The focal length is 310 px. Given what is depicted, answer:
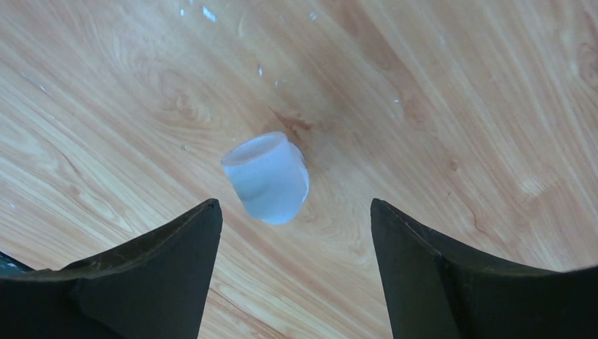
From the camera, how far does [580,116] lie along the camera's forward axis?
7.97 inches

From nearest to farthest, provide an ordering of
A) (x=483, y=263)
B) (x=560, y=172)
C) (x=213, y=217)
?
(x=483, y=263) < (x=213, y=217) < (x=560, y=172)

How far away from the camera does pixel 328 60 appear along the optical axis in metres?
0.174

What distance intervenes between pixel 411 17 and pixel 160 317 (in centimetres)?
17.9

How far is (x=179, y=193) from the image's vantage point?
20.0cm

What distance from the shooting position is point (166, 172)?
0.636 ft

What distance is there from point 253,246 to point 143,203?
0.080 m

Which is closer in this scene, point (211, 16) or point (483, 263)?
point (483, 263)

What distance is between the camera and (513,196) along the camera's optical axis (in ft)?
0.739

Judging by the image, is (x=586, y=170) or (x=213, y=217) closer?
(x=213, y=217)

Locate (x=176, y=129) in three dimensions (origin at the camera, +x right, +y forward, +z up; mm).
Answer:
(-72, 183, 23)

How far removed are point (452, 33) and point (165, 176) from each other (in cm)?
18.9

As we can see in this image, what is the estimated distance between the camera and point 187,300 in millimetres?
104

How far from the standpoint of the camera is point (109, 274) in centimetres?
6.3

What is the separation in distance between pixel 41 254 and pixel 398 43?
10.58 inches

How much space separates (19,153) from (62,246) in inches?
2.68

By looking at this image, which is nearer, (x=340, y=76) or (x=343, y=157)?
(x=340, y=76)

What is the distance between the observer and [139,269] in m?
0.073

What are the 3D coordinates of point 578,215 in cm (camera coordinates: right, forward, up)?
(21.4, 23.8, -3.5)

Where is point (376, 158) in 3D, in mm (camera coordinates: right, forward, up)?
(50, 202, 7)

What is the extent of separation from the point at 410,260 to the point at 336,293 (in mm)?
171

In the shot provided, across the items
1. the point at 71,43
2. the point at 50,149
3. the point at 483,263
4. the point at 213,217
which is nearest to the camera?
the point at 483,263

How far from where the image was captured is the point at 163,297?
8.6 cm
